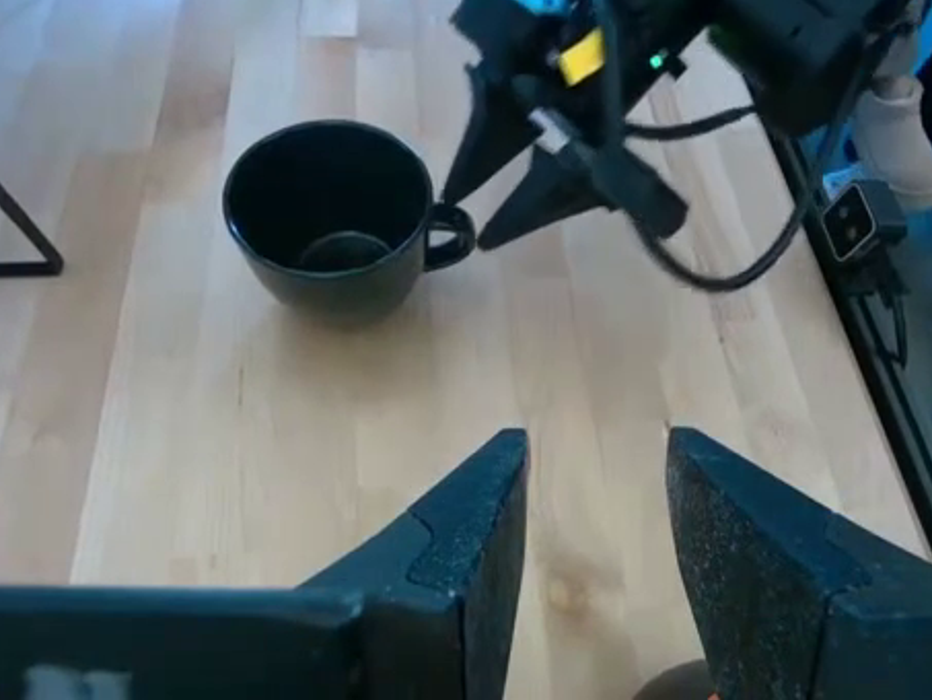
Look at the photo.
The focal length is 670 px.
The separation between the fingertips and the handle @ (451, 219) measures 30.6 centimeters.
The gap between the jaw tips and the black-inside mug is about 35.7 centimeters.
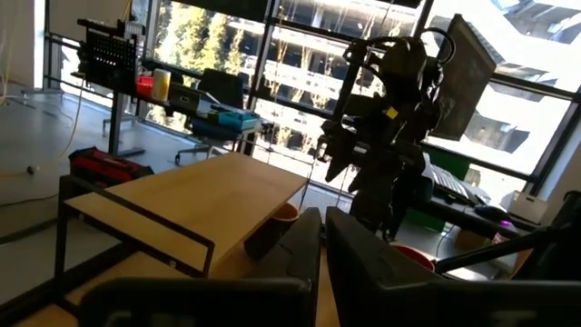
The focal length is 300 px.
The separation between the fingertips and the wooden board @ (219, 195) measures 38.2 centimeters.
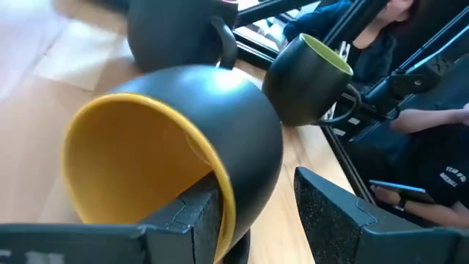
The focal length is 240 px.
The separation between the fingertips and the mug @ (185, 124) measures 4.4 centimeters.
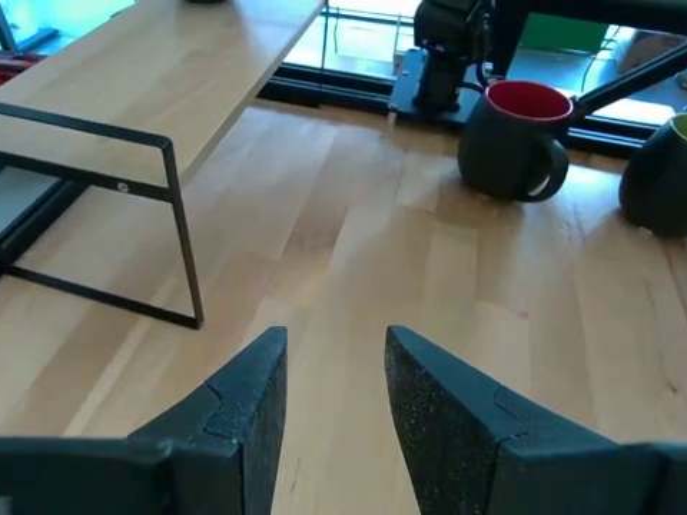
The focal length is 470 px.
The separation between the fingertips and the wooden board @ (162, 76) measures 36.2 centimeters.
